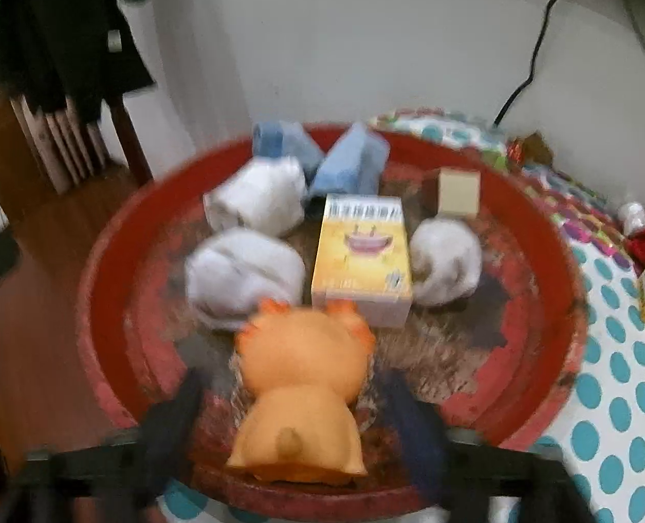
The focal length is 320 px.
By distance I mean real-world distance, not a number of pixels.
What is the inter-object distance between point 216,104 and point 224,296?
81.6cm

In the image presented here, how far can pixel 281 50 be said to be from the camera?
532 millimetres

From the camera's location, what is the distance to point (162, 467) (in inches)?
2.39

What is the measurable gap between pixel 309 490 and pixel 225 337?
0.345ft

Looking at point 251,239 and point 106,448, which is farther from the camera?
point 251,239

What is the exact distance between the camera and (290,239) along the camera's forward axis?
0.756 feet

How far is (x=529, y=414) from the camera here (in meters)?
0.095

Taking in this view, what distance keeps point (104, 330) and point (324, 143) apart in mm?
266

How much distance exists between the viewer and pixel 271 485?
8.5 centimetres

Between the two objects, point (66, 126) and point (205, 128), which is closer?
point (205, 128)

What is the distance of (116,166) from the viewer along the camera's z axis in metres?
1.972

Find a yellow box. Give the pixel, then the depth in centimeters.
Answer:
(362, 251), 17.3 centimeters

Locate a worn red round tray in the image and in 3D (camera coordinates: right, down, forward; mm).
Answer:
(115, 272), at (-145, 5, 188)

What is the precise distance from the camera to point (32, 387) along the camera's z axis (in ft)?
2.481

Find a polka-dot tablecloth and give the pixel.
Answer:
(624, 415)

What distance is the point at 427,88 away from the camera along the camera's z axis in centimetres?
41.1

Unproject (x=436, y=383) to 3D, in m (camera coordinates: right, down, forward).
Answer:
(0.059, 0.060, 0.145)

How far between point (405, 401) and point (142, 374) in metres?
0.144

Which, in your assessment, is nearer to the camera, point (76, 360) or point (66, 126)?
point (76, 360)

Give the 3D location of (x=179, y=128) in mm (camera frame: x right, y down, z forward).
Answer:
(-504, -499, 995)

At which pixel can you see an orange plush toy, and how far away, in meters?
[302,395], 0.101 meters
